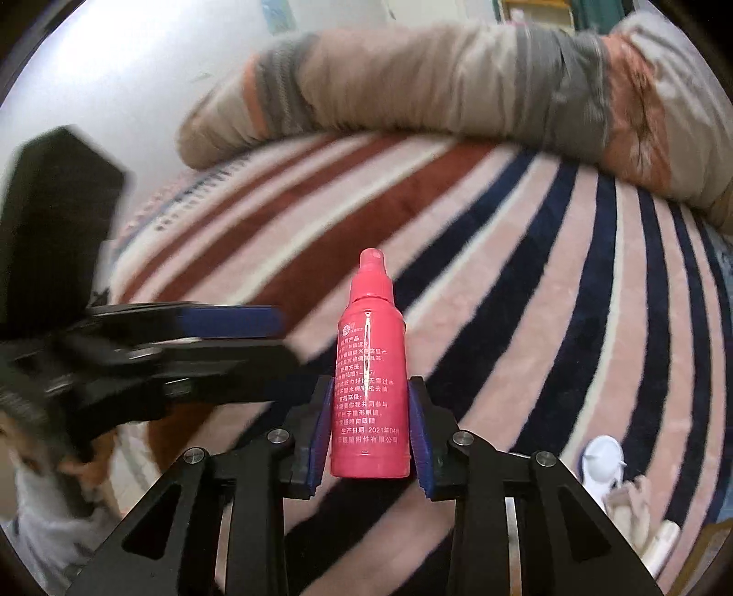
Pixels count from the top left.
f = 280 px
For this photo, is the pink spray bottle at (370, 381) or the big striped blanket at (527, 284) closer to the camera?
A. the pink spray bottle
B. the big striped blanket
A
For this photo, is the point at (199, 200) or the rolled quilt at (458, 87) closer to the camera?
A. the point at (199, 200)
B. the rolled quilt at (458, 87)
B
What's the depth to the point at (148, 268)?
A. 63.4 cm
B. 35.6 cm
B
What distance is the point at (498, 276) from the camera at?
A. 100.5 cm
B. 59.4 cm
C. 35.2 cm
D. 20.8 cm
D
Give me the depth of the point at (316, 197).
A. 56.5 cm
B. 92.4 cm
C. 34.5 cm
C
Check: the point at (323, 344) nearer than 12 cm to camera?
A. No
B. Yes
A
